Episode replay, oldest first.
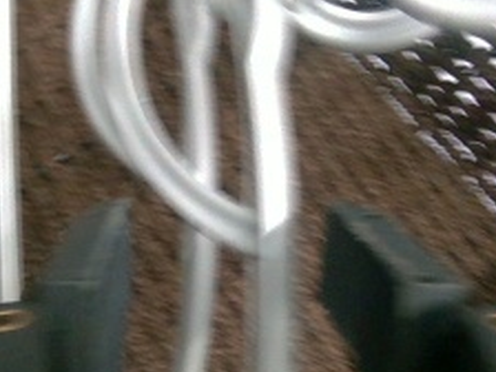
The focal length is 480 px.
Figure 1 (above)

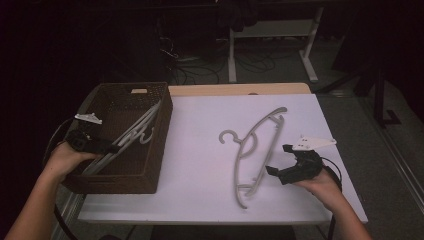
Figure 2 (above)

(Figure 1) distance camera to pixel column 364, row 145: 215 mm
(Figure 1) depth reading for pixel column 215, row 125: 209 mm
